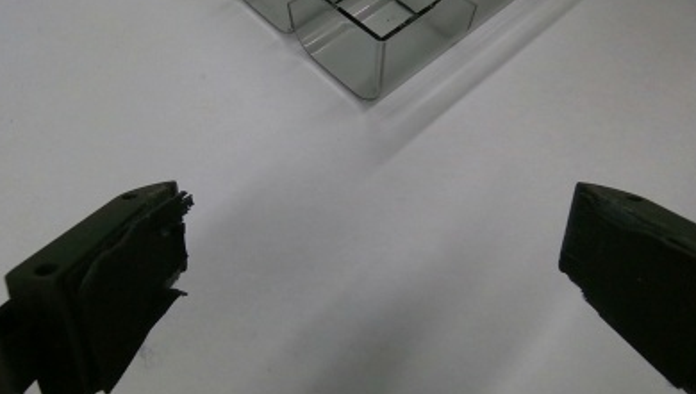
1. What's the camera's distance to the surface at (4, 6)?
0.221 meters
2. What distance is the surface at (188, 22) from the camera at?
0.211 meters
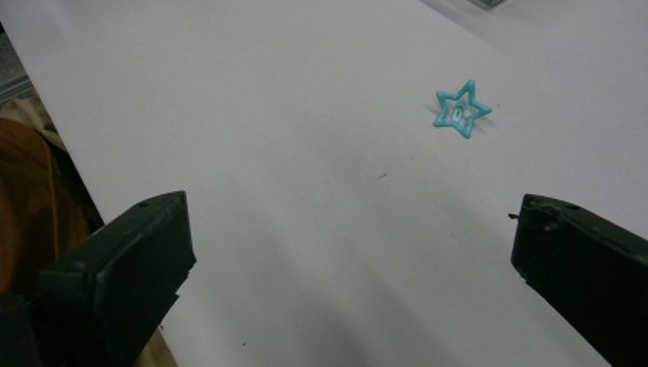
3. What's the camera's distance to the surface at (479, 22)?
0.218 meters
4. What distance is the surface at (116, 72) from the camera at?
0.210 meters
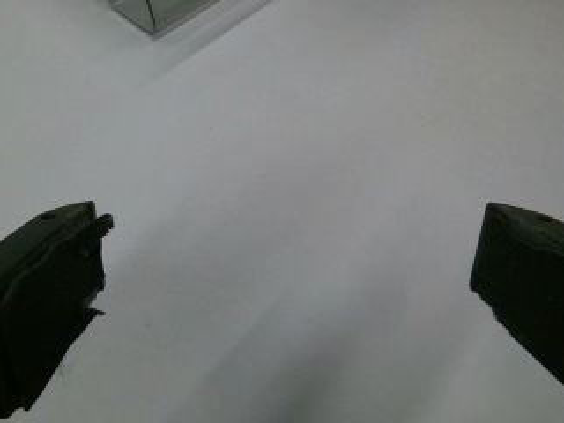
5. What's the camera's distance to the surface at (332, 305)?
0.149 meters
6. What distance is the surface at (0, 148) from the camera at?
0.182 meters
